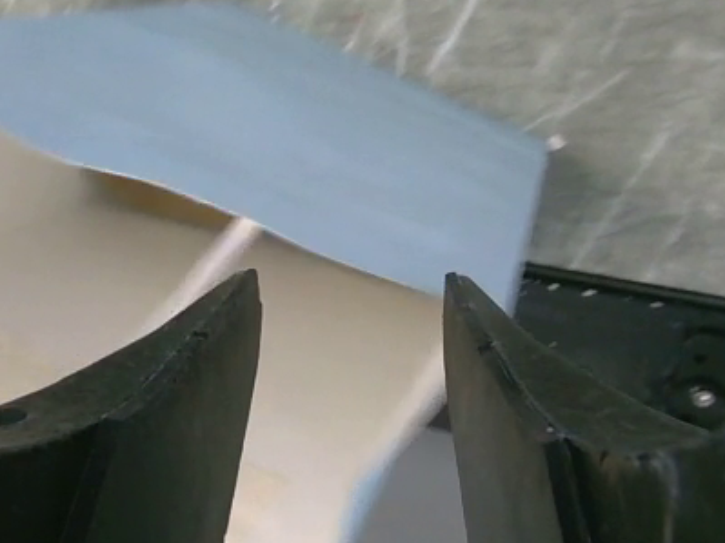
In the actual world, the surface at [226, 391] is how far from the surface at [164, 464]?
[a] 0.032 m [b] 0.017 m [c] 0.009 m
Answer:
[a]
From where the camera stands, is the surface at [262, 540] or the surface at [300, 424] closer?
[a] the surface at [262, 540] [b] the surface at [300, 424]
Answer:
[a]
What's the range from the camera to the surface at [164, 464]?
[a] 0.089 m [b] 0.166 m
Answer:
[a]
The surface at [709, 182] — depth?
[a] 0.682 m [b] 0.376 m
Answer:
[b]
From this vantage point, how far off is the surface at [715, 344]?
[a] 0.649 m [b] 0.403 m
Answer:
[b]
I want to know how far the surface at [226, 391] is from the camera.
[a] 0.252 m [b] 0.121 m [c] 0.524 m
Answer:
[b]
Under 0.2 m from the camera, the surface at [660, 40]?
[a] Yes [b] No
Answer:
[b]
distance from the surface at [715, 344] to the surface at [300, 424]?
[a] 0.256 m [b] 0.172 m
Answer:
[a]
